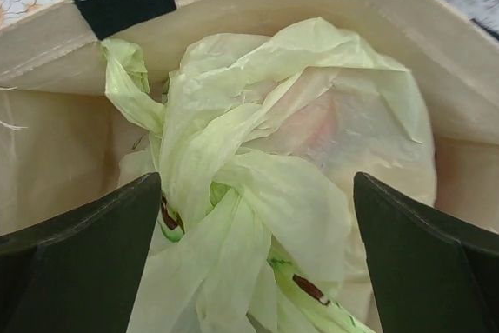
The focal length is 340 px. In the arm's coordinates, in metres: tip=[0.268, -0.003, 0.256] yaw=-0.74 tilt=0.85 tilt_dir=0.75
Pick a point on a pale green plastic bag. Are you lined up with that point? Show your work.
Pale green plastic bag: pixel (263, 133)
Spot straight below the gripper: (254, 178)
Offset right in the image ~ 0.005 m
Offset up in the image ~ 0.021 m
Image right, in the arm's axes = (cos(yaw), sin(yaw)) = (cos(-0.74), sin(-0.74)) = (0.738, -0.674)
Image up, in the arm's axes = (-sin(yaw), cos(yaw)) = (0.674, 0.738)
Move = offset right * image right + offset up * image up = 0.005 * (0.738, -0.674) + 0.021 * (0.674, 0.738) = (0.018, 0.012) m
New position = tip + move = (0.268, -0.003) + (0.018, 0.012) = (0.286, 0.009) m
Distance to move = sqrt(0.018**2 + 0.012**2) = 0.022 m
Lined up (within 0.02 m)? 0.022 >= 0.02, so no
